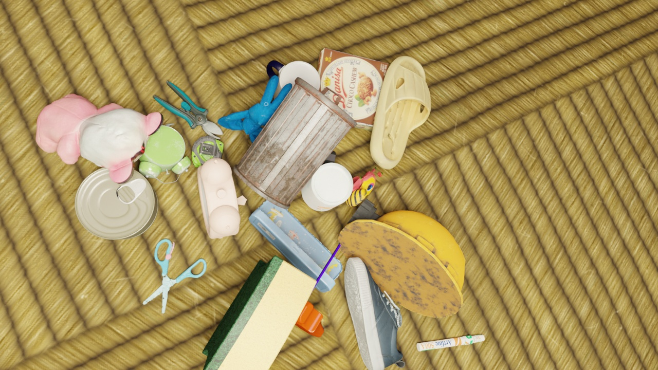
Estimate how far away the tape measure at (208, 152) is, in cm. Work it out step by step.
Edges: (192, 151), (222, 151)
Actual span across the view ≈ 5.9 cm
Apparent span = 222 - 192 = 30 px
Focal length ≈ 470 px
Distance = focal length * actual span / apparent span = 470 * 5.9 / 30 = 92.4 cm
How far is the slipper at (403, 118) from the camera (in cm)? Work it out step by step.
Edges: (414, 58), (388, 169)
Actual span across the view ≈ 23.2 cm
Apparent span = sqrt((414 - 388)^2 + (169 - 58)^2) = 114 px
Distance = focal length * actual span / apparent span = 470 * 23.2 / 114 = 95.6 cm
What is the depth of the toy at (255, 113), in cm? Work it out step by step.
Edges: (275, 75), (236, 130)
Actual span across the view ≈ 12.7 cm
Apparent span = sqrt((275 - 236)^2 + (130 - 75)^2) = 67 px
Distance = focal length * actual span / apparent span = 470 * 12.7 / 67 = 89.1 cm
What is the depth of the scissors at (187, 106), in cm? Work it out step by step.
Edges: (153, 96), (219, 139)
Actual span across the view ≈ 15.4 cm
Apparent span = sqrt((219 - 153)^2 + (139 - 96)^2) = 79 px
Distance = focal length * actual span / apparent span = 470 * 15.4 / 79 = 91.6 cm
